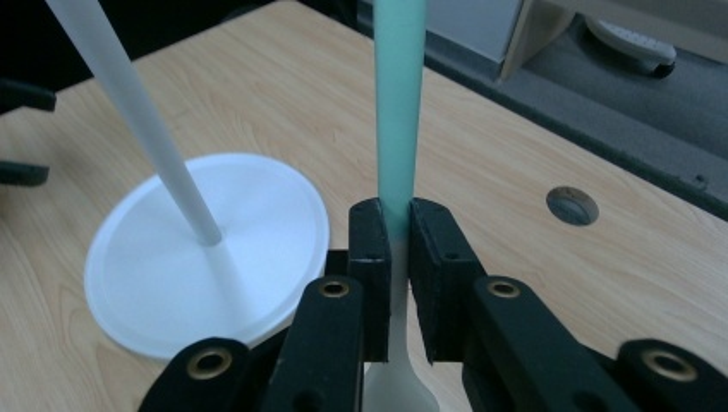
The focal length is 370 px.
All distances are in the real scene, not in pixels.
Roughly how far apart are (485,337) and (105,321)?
1.040 ft

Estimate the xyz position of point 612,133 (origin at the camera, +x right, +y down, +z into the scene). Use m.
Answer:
(0.875, -0.255, 1.303)

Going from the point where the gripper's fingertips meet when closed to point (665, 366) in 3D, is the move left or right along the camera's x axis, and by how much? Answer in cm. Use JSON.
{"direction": "right", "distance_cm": 3.5}

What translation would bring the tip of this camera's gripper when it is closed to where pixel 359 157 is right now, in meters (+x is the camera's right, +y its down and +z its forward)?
(-0.013, -0.059, 0.294)

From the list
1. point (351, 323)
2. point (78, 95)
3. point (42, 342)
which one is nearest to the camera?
point (351, 323)

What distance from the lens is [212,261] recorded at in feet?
1.033

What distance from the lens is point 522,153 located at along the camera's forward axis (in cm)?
41.1

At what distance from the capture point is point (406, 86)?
81 mm

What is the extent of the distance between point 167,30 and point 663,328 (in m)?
1.759

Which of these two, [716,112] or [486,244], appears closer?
[486,244]

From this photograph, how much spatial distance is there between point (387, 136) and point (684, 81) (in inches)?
76.78

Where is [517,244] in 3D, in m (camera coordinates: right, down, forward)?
(0.141, 0.036, 0.341)

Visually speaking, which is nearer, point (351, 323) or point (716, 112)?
point (351, 323)

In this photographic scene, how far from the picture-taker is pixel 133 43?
141.1 centimetres

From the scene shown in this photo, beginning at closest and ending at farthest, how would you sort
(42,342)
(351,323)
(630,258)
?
1. (351,323)
2. (42,342)
3. (630,258)

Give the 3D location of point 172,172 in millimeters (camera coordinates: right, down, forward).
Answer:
(-128, -22, 250)

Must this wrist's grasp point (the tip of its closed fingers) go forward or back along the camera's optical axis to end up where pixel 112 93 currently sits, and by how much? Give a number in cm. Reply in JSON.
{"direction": "forward", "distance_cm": 8.6}

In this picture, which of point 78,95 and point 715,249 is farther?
point 78,95

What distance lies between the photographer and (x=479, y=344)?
0.072 metres

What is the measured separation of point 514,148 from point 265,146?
0.910 ft

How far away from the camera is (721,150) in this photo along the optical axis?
1250 mm

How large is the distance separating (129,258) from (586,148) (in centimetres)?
135.6

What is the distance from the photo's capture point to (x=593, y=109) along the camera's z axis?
1379 mm

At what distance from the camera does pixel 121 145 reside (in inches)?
16.35

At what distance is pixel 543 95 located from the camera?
4.676 feet

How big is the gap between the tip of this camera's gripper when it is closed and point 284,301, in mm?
208

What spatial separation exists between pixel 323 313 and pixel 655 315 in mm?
348
